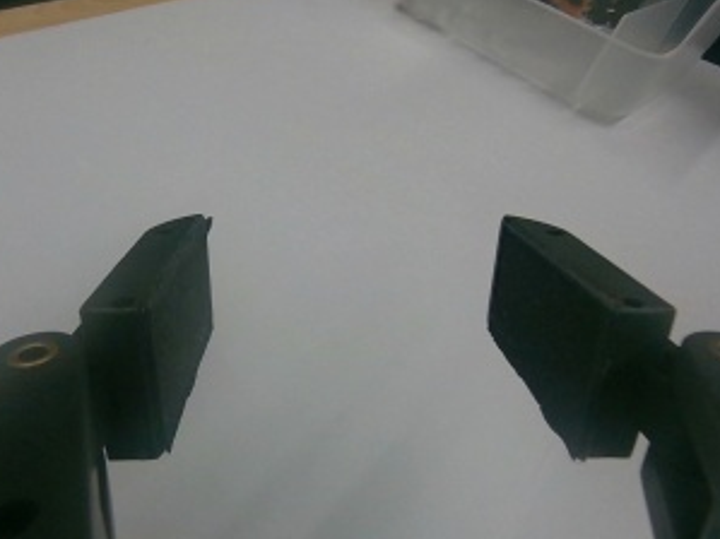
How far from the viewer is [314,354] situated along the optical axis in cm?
19.9

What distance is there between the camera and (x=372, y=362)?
203 mm

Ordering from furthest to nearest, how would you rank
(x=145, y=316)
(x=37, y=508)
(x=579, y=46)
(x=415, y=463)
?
(x=579, y=46)
(x=415, y=463)
(x=145, y=316)
(x=37, y=508)

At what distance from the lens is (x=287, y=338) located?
202mm

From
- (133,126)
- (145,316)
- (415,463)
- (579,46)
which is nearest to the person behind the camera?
(145,316)

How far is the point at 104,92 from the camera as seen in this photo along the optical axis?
0.932 feet

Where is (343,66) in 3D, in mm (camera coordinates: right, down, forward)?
(-12, -141, 362)

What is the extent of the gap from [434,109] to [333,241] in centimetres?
15.1

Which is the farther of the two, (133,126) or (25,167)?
(133,126)

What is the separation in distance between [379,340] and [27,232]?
6.00 inches

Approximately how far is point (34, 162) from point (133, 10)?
18.0 centimetres

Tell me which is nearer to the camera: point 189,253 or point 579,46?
point 189,253

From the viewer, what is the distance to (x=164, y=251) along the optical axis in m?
0.09

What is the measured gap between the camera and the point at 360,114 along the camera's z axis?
1.065 feet

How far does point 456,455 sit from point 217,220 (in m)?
0.14

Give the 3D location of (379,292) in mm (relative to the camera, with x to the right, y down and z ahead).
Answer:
(8, 10, 228)

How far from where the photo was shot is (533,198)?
11.90 inches

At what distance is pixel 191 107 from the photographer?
0.29m

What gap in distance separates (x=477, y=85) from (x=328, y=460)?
30.4 centimetres

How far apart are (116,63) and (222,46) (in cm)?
7.3

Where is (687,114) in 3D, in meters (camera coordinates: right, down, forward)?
(0.252, -0.120, 0.422)

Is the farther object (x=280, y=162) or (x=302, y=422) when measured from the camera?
(x=280, y=162)

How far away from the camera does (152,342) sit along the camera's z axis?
7.4 cm
